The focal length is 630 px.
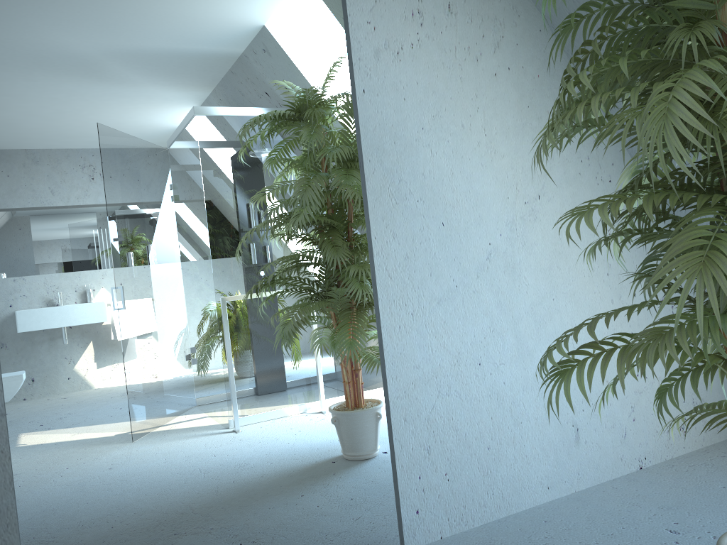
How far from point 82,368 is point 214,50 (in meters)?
1.00

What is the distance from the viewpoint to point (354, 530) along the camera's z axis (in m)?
2.03

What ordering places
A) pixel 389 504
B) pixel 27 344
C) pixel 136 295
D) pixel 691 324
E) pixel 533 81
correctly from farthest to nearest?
pixel 533 81, pixel 389 504, pixel 136 295, pixel 27 344, pixel 691 324

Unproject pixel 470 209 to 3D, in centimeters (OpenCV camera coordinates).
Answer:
(39, -23, 227)

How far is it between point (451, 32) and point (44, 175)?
1.44 meters

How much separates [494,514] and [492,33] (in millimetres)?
1764

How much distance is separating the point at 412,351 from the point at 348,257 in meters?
0.39

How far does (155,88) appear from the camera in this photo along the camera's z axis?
1.81 metres

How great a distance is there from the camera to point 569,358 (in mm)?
1283

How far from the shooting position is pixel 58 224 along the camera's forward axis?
168cm

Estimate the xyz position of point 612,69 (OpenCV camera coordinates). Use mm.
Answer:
(514, -420, 1301)

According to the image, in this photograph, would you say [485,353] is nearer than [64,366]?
No

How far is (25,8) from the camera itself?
1.67 metres

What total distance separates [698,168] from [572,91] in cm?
40

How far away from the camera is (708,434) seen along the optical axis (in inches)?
111

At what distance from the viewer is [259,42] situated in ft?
6.42

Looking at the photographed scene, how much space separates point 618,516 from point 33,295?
2.00m

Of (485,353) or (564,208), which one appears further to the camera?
(564,208)

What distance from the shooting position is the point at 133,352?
1.75m

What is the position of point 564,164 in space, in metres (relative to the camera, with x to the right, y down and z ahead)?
(0.79, -0.42, 2.49)

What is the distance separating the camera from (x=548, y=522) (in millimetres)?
2201

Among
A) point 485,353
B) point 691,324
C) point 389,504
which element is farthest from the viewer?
point 485,353

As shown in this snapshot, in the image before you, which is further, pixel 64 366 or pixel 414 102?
pixel 414 102
